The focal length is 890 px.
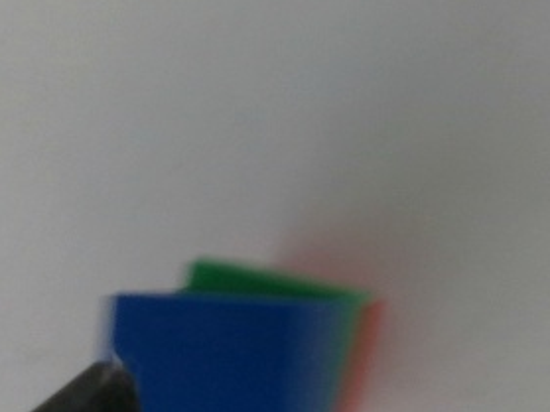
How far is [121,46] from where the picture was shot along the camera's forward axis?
39.2cm

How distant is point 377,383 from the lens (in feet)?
1.181

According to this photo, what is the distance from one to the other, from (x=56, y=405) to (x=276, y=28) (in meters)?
0.297

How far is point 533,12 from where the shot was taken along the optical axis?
0.362m

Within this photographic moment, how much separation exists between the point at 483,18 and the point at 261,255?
0.446 feet

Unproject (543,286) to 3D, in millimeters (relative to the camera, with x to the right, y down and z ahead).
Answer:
(107, 32, 350)

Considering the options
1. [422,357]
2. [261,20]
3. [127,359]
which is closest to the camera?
[127,359]

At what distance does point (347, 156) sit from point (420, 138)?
0.031 m

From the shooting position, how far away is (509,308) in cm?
35.2

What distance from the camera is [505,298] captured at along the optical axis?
35.3 cm

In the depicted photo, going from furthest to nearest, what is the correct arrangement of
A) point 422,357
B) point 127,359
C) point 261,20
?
point 261,20 > point 422,357 > point 127,359

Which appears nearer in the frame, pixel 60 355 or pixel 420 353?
pixel 420 353

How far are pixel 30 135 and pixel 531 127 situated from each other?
213 millimetres

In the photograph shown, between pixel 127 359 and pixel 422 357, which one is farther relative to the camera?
pixel 422 357

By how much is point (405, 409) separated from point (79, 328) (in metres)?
0.139

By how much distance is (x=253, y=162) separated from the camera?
0.376m

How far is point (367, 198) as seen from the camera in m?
0.370

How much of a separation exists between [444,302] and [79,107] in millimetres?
176

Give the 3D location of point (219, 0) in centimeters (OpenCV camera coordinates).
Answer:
(-2.4, -8.8, 38.6)

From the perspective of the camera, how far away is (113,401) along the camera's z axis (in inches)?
4.26

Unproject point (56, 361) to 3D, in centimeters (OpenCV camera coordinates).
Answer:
(-9.1, 6.5, 38.6)

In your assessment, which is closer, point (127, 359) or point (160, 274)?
point (127, 359)

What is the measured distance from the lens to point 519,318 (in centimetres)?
35.1
